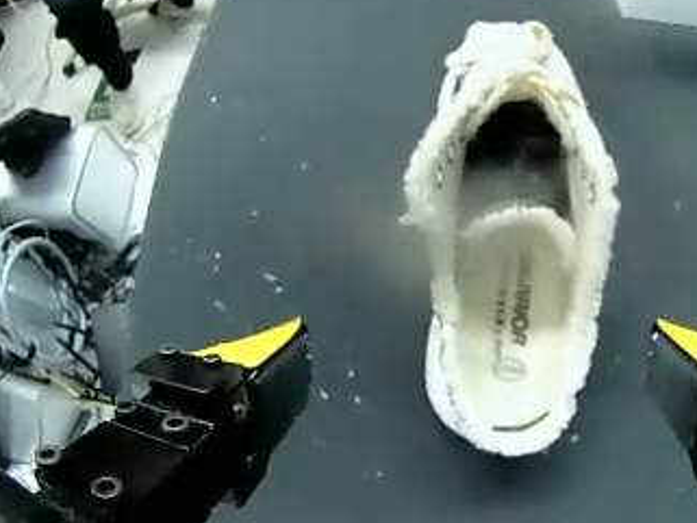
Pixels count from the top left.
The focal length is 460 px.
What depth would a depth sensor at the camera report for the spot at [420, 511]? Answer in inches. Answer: about 8.9 inches
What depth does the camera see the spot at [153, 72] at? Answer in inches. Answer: about 51.7 inches
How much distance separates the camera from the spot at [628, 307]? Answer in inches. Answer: about 9.5 inches
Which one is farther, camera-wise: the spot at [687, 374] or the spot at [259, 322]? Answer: the spot at [259, 322]
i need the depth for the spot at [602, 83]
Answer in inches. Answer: about 11.4 inches
